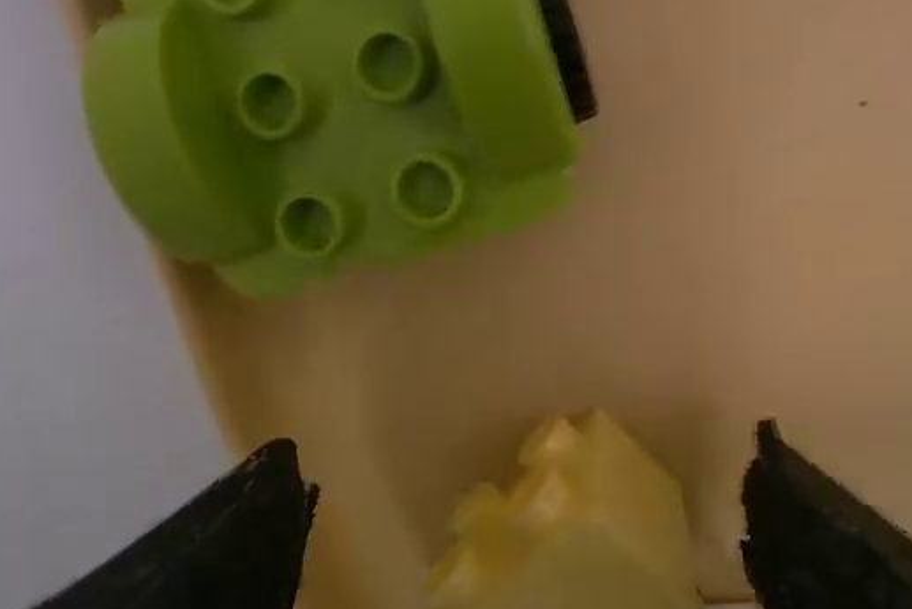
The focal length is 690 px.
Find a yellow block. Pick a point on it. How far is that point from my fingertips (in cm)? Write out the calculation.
Where the fingertips would meet: at (519, 479), depth: about 9.5 cm
Yellow block: at (588, 549), depth: about 9.1 cm
Ahead = object depth - fingertip depth = 9.1 - 9.5 = -0.4 cm
Right of the fingertips: about 0.9 cm
Down from the fingertips: about 0.8 cm
Total distance = sqrt(ahead^2 + right^2 + down^2) = sqrt((-0.4)^2 + 0.9^2 + 0.8^2) = 1.3 cm
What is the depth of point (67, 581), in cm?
13.6
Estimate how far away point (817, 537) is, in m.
0.072
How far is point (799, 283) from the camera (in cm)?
10.5
